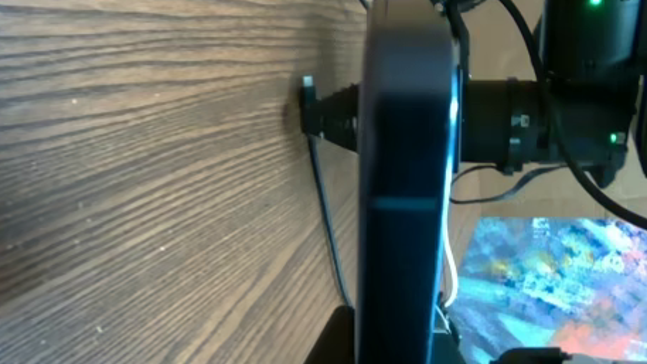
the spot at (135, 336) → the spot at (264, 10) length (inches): 8.0
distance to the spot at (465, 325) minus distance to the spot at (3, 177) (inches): 37.5
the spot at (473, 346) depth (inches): 44.3
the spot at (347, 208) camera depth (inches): 15.8
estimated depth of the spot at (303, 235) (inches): 13.3
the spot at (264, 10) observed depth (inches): 11.8
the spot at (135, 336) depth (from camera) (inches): 8.5
